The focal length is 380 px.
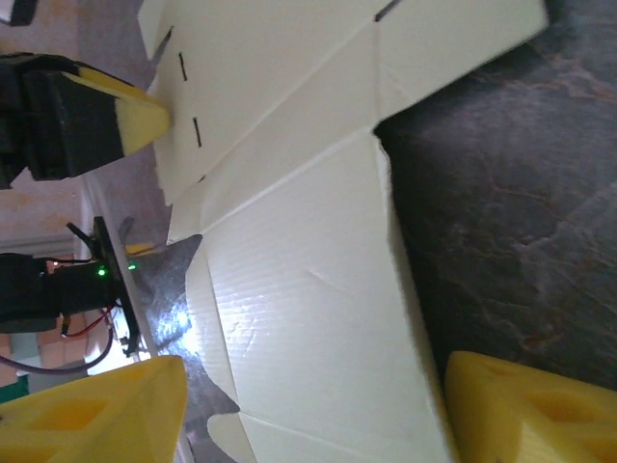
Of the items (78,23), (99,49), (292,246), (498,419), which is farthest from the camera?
(78,23)

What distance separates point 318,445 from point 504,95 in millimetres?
145

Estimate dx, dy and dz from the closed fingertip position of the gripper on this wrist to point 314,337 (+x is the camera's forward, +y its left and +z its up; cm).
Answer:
(5.6, -0.1, -0.8)

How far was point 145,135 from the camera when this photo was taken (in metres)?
0.253

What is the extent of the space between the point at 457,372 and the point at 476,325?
2.3 cm

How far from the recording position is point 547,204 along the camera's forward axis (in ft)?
0.288

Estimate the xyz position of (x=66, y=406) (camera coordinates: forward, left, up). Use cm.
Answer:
(7.1, 4.7, -3.4)

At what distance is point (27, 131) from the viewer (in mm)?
218

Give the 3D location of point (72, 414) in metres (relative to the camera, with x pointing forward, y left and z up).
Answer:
(0.072, 0.046, -0.036)

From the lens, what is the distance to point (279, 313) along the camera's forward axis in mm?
169

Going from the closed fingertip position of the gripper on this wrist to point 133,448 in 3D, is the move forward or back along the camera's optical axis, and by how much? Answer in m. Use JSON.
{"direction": "back", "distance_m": 0.024}

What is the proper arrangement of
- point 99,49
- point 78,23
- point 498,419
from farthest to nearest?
point 78,23
point 99,49
point 498,419

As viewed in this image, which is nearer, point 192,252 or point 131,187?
point 192,252

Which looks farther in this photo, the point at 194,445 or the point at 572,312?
the point at 194,445

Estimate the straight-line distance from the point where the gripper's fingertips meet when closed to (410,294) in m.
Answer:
0.040

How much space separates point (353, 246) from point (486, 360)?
0.055 metres

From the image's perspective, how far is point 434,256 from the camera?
11.4 centimetres

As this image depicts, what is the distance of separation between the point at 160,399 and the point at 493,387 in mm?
69

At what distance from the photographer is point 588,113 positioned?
0.080 meters

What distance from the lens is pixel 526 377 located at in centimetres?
7.5

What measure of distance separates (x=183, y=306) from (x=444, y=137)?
0.251m

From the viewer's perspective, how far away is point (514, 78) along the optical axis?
3.55 inches

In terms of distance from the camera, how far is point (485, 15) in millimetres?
93

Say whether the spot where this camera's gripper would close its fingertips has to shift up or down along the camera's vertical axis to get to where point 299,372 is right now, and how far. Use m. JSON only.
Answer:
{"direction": "down", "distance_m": 0.027}

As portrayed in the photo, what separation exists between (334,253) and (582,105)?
8.2 centimetres

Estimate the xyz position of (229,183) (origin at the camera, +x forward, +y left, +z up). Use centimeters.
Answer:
(20.3, 4.4, 2.4)

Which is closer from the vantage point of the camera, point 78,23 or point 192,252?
point 192,252
